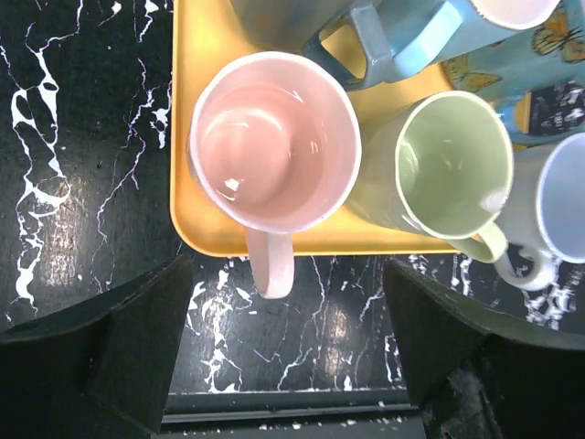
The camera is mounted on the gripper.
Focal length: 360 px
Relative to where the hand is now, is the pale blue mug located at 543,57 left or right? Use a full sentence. Aligning the TCP with the pale blue mug located at 543,57 requires a shift to the right.
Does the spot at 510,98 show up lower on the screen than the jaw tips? No.
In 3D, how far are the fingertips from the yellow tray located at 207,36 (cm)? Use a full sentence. Distance from the claw tips to the yellow tray located at 207,36 is estimated at 18.3 cm.
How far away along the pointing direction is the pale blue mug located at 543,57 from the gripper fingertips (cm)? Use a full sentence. The approach depth from the fingertips to the pale blue mug located at 543,57 is about 14.8 cm.
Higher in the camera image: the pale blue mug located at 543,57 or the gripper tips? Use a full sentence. The pale blue mug located at 543,57 is higher in the camera image.
